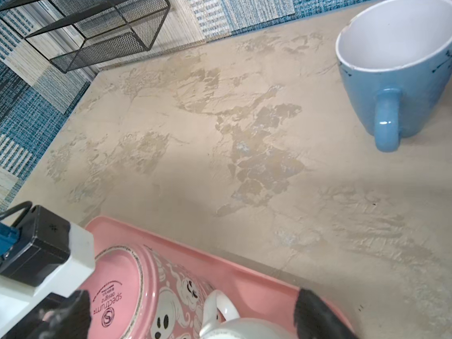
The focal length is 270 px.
If the two objects switched spots, which would shift left in the camera's view, the handle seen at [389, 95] or the pink mug seen at [147, 296]?
Answer:
The handle.
In a selfie-style mirrored version of this photo, is the handle on the left side?
Answer:
Yes.
An arrow drawn on the photo from the pink mug seen at [147, 296] to the blue mug seen at [397, 45] points which way horizontally, right or left?
Answer:
Right.
Would you agree or disagree with calling it a mistake to say the blue mug seen at [397, 45] is left of the gripper from the camera's view?
Answer:
Agree.
